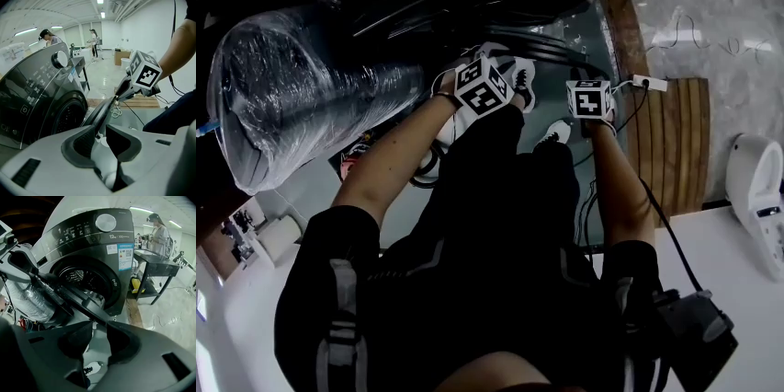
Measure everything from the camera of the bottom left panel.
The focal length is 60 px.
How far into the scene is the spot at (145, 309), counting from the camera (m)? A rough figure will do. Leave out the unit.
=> 0.85
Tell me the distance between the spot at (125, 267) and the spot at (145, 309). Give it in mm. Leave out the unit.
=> 1049
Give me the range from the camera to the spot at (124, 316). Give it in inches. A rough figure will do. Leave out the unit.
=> 25
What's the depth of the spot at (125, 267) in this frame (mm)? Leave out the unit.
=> 223
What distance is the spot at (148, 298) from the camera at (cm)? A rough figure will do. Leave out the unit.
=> 96
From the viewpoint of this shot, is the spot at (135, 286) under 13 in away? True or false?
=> false
